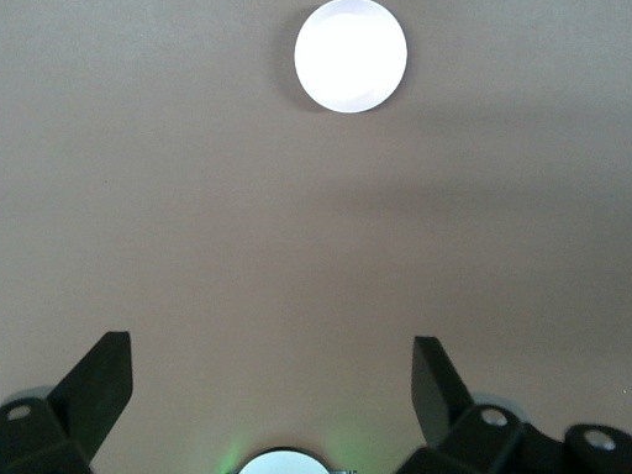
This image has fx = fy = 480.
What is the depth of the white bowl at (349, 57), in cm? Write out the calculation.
Physical size ~ 12.3 cm
Opposite edges: (295, 54), (406, 54)
Size in the image = 406 - 295 = 111 px
Distance = focal length * physical size / size in the image = 480 * 12.3 / 111 = 53.2 cm
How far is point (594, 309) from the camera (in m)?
0.64
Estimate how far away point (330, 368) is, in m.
0.66
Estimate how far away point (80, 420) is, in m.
0.12
